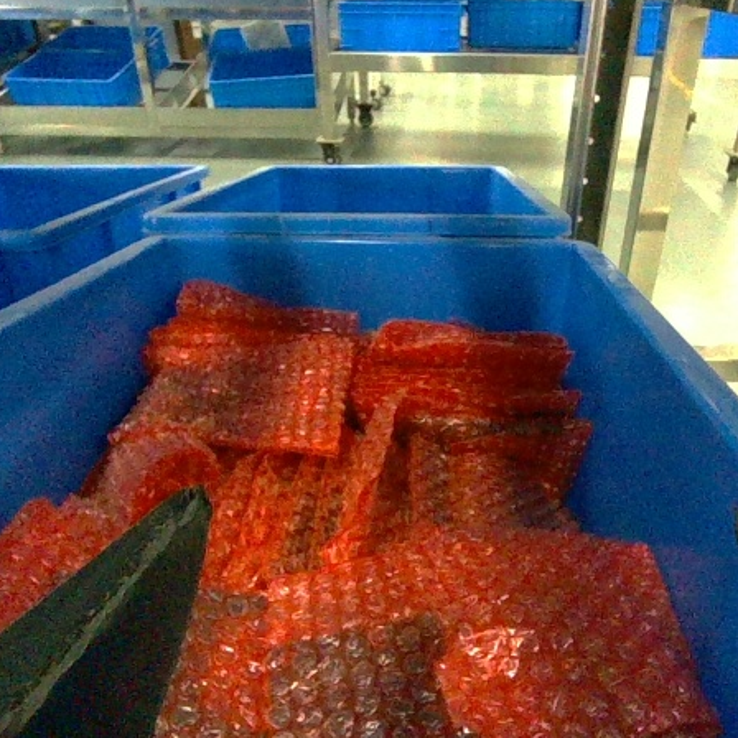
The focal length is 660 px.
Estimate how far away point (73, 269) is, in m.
0.59
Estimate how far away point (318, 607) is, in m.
0.26
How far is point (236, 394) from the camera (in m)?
0.41
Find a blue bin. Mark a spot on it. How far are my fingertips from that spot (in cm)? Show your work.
Where the fingertips would meet: pixel (469, 504), depth ≈ 10.1 cm
Blue bin: pixel (305, 195), depth ≈ 96.2 cm
Ahead = object depth - fingertip depth = 96.2 - 10.1 = 86.1 cm
Right of the fingertips ≈ -16.3 cm
Down from the fingertips ≈ -25.6 cm
Total distance = √(ahead² + right² + down²) = √(86.1² + (-16.3)² + (-25.6)²) = 91.3 cm
